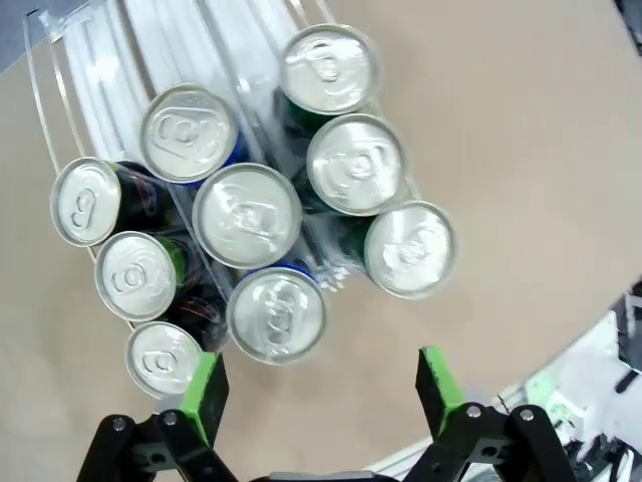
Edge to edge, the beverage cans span 0.054 meters.
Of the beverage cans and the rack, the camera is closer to the beverage cans.
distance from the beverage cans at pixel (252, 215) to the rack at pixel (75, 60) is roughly 0.289 meters
